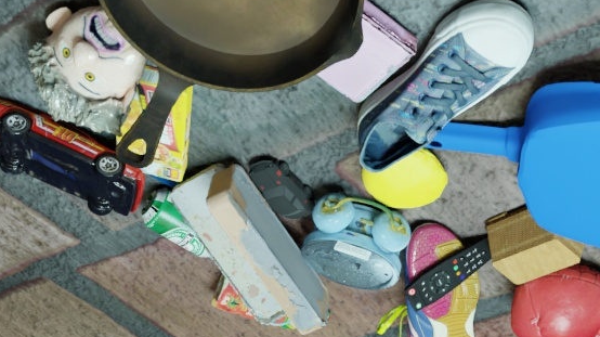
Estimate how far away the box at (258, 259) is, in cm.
113.5
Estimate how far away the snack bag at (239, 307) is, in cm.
130.7
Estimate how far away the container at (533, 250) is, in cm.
110.4
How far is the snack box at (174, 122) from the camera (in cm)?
107.0
